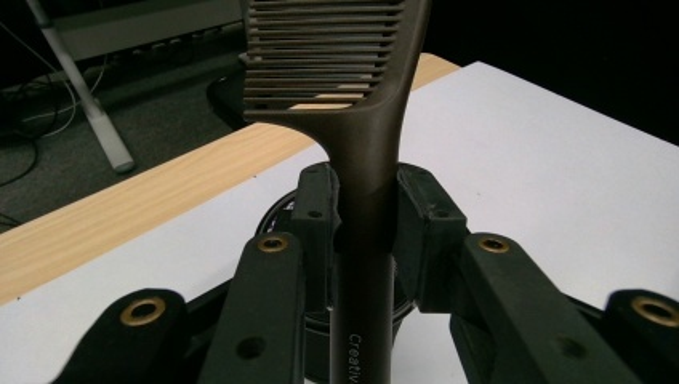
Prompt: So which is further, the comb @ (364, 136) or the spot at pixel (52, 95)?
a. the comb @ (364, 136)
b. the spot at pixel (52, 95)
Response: b

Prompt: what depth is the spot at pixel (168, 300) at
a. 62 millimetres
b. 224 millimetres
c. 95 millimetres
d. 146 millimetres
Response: a

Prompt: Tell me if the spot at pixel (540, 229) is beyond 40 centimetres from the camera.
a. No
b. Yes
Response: a

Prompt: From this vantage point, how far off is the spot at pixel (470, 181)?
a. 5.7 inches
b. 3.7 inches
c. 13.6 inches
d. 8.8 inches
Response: c

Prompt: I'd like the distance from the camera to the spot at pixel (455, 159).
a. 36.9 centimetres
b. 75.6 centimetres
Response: a

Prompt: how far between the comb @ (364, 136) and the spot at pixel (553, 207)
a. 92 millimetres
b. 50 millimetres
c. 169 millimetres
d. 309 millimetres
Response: d

